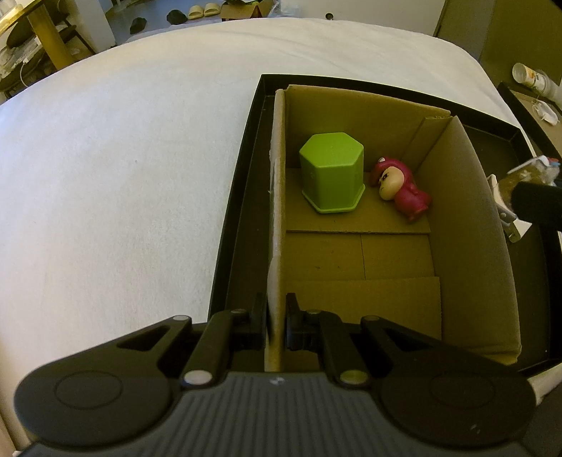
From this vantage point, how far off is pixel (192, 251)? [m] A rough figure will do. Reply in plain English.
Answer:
The camera is separated from pixel (192, 251) by 0.22 m.
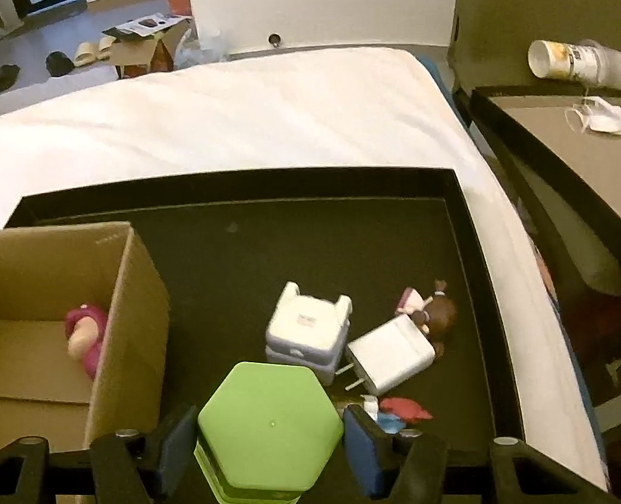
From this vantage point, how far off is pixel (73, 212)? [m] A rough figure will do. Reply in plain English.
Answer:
The camera is separated from pixel (73, 212) by 0.37 m.
